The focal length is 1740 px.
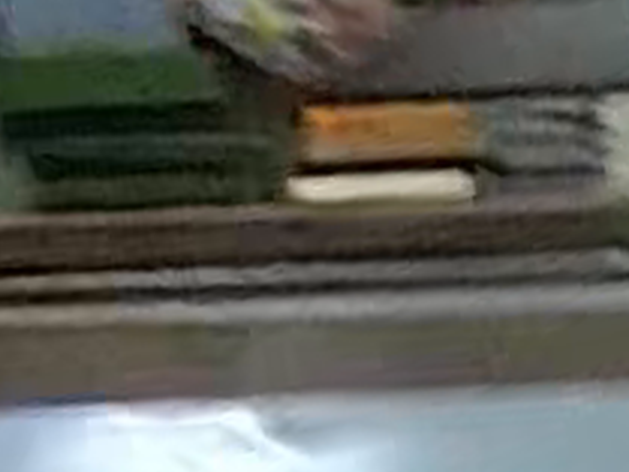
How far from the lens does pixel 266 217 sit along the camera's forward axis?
2.051 m

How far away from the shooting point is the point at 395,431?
0.881 metres

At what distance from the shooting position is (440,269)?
1.898m

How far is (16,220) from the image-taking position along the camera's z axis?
2.183 metres

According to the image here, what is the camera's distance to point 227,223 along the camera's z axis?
6.837ft

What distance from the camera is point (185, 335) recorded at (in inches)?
65.96

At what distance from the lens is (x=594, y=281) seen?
5.889ft

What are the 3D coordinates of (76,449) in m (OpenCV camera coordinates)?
(-0.121, 0.109, 0.899)

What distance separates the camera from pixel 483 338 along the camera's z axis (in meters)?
1.589

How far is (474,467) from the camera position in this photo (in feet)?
2.696
